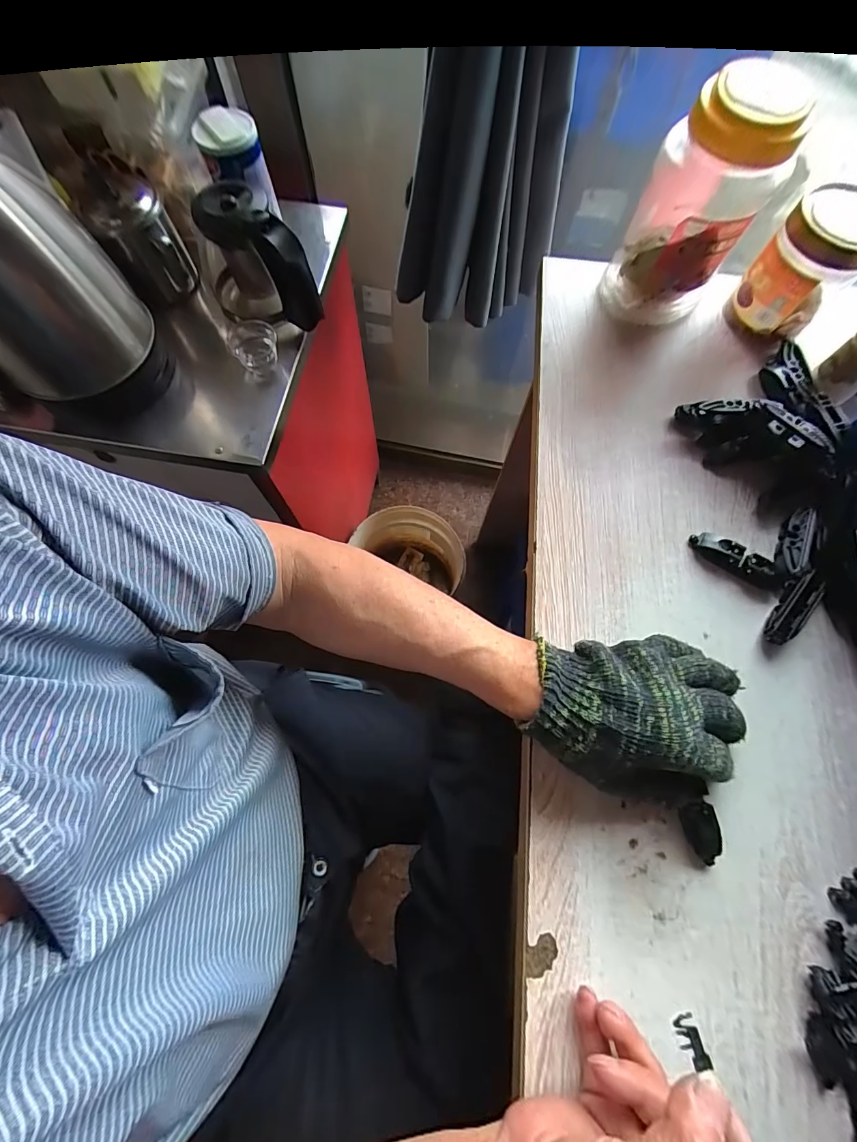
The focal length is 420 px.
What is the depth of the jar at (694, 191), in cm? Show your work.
Opposite edges: (793, 68), (611, 316)
Actual size: about 30.0 cm
Apparent size = sqrt((793 - 611)^2 + (316 - 68)^2) = 308 px
Depth = focal length * actual size / apparent size = 420 * 30.0 / 308 = 40.9 cm
